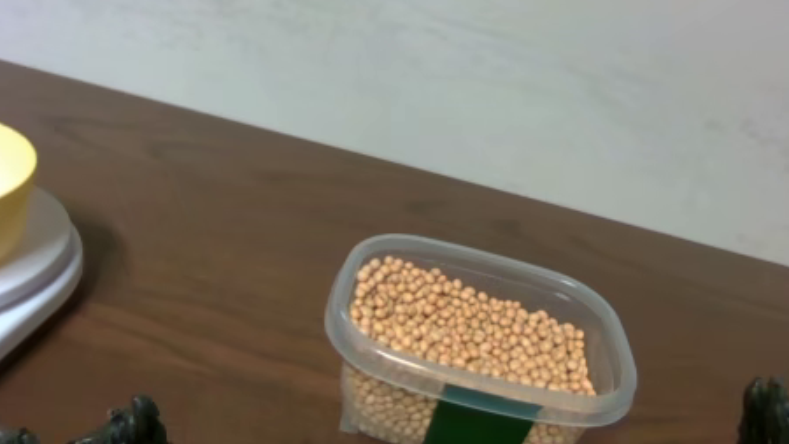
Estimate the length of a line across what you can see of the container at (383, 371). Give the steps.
Real size ≈ 14.9 cm
Edge pixels: (325, 321), (634, 394)
Apparent size = √((634 − 325)² + (394 − 321)²) = 318 px
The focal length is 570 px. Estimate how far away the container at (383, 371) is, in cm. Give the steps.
Depth = focal length × real size ÷ apparent size = 570 × 14.9 ÷ 318 = 26.7 cm
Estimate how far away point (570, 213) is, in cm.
63.0
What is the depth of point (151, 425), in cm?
9.2
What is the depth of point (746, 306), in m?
0.555
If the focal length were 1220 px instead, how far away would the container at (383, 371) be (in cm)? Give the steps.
Depth = focal length × real size ÷ apparent size = 1220 × 14.9 ÷ 318 = 57.2 cm
